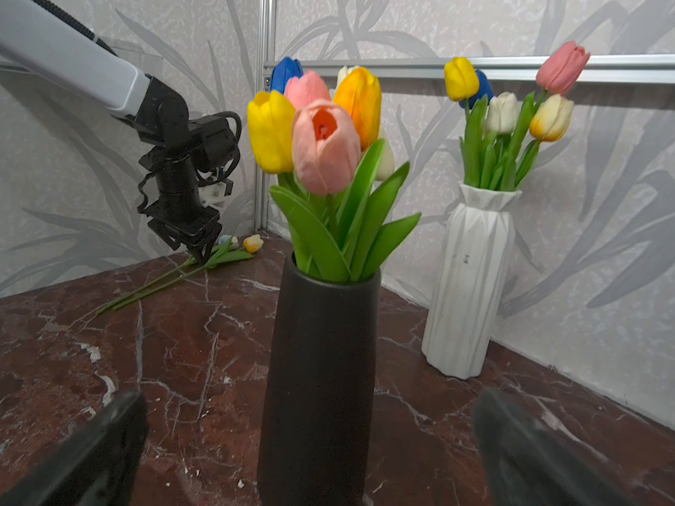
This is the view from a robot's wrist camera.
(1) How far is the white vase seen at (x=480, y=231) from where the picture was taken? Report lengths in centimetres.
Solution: It's about 40.3 centimetres away.
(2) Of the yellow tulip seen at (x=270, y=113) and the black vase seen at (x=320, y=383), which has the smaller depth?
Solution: The yellow tulip, it seems.
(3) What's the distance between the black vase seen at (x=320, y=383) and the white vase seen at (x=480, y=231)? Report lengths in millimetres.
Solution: Somewhere around 276 millimetres.
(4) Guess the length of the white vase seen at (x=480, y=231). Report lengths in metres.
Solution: I'd guess 0.238 metres.
